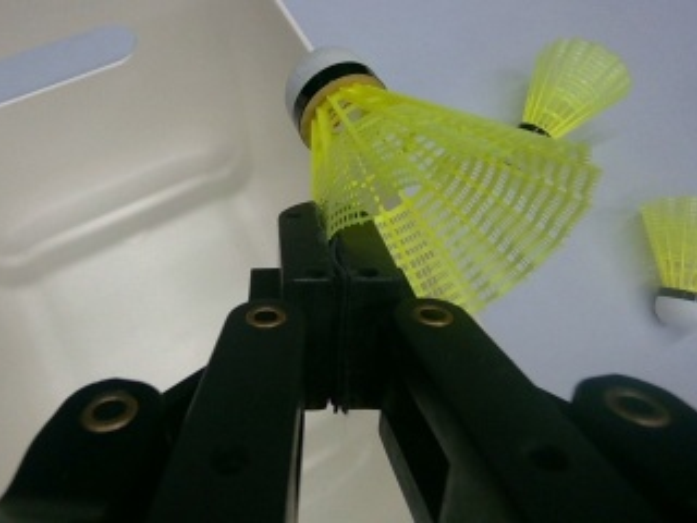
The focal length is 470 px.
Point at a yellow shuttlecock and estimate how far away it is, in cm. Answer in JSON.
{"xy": [695, 225], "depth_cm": 28.8}
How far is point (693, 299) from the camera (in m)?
0.293
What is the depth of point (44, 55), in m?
0.319
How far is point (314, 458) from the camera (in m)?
0.267
